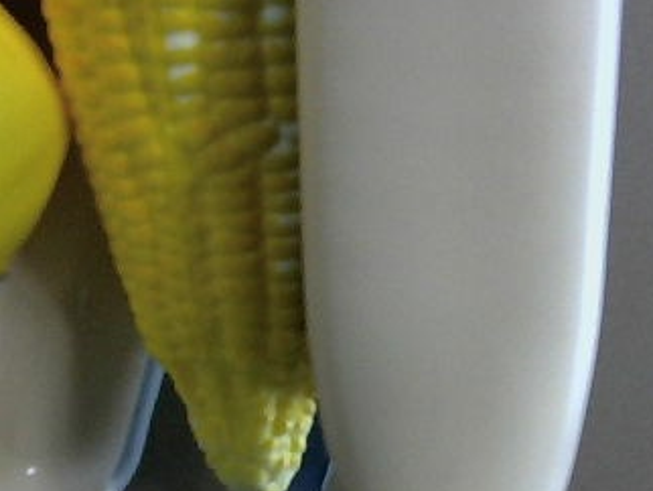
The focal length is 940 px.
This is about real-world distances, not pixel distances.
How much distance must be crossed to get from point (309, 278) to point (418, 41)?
0.099 feet

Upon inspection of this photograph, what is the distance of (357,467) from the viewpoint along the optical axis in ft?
0.35

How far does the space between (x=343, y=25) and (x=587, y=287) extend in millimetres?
39

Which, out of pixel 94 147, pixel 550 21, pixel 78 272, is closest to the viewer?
pixel 550 21

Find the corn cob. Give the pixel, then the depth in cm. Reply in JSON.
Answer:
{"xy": [183, 132], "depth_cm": 12.1}

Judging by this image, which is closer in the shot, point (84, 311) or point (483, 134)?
point (483, 134)

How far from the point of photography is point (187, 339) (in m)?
0.13

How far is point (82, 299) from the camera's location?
180 millimetres

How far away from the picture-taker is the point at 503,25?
0.10 meters

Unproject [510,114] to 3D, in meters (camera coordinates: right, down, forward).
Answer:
(0.019, -0.014, 0.097)

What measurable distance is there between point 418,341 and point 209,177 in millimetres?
38

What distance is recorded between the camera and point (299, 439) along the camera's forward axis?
141 millimetres

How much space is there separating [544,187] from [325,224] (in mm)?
24

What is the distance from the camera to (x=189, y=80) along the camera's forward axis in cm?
11.9

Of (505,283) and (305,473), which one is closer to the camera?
(505,283)

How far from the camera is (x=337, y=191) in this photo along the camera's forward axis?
0.10 meters

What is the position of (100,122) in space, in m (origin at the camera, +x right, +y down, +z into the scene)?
(-0.030, -0.016, 0.127)

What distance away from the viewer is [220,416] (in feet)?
0.45
